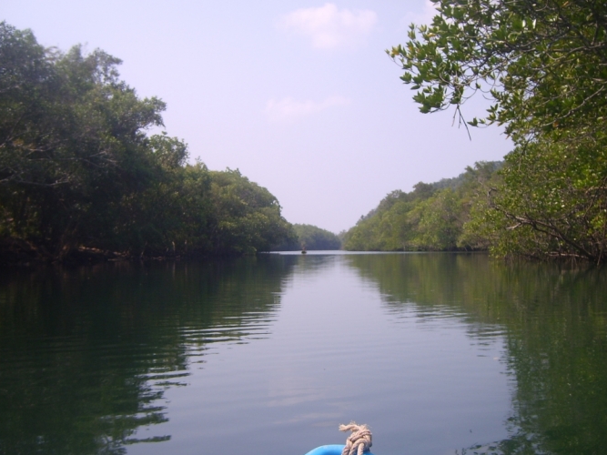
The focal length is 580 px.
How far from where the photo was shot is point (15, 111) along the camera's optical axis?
19528 millimetres

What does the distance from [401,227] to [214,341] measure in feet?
238

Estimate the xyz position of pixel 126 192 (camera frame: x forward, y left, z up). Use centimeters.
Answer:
(3020, 911, 180)

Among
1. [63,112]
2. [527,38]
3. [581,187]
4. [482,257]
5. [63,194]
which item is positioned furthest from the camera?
[482,257]

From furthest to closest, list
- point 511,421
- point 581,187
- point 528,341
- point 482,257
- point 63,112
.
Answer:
point 482,257, point 63,112, point 581,187, point 528,341, point 511,421

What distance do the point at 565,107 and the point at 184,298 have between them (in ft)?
32.6

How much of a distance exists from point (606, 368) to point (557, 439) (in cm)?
251

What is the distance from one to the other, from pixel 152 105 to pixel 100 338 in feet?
81.8

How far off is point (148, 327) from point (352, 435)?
7396 millimetres

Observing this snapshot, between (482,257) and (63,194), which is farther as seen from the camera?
(482,257)

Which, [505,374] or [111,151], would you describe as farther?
[111,151]

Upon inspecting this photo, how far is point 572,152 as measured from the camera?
45.4ft

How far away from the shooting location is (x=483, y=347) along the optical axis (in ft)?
25.3

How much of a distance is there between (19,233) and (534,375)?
1081 inches

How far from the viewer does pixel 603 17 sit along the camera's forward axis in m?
5.77

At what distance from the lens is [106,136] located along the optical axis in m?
26.0

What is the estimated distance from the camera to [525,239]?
24.1m

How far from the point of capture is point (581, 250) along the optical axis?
852 inches

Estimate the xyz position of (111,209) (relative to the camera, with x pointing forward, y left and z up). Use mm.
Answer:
(30004, 9795, 902)

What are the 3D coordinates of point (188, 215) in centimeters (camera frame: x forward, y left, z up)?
(4370, 854, 91)

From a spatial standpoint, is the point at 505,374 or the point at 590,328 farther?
the point at 590,328

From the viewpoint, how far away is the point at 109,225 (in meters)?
30.7

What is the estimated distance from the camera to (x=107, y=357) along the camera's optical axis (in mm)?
7262
